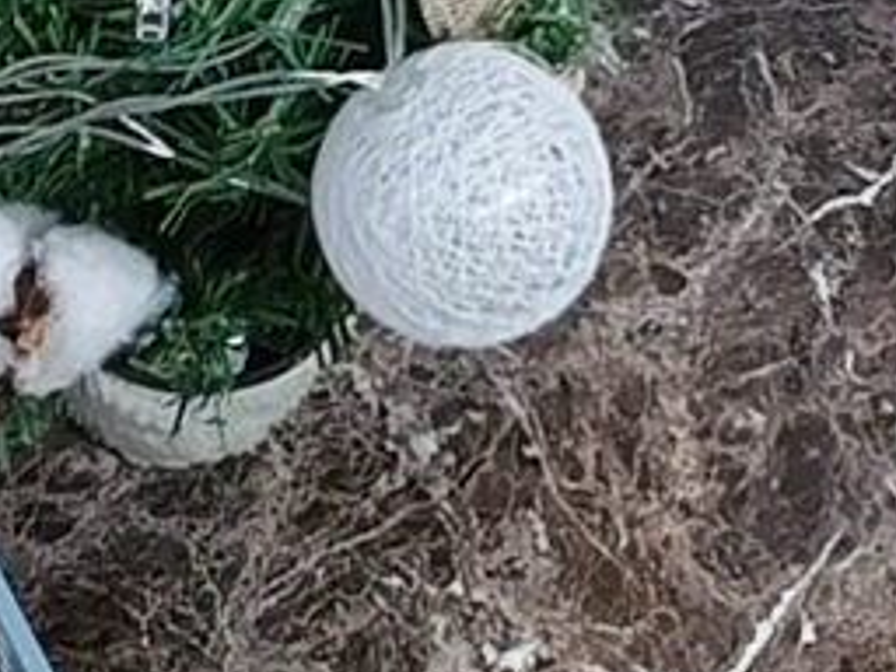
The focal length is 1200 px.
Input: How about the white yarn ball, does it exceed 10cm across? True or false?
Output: false
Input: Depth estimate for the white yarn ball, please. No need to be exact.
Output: about 19cm
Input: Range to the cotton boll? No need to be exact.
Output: about 21cm
